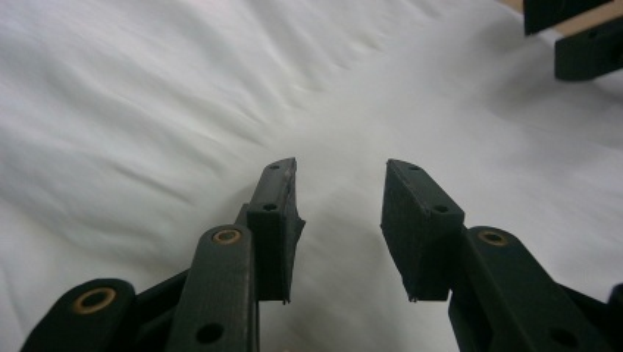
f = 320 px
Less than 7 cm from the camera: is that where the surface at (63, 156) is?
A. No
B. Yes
A
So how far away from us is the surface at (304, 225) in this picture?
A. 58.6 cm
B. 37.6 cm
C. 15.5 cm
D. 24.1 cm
C
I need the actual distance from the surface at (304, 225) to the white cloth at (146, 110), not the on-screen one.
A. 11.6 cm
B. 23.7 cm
A
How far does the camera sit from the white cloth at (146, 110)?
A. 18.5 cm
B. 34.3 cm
A
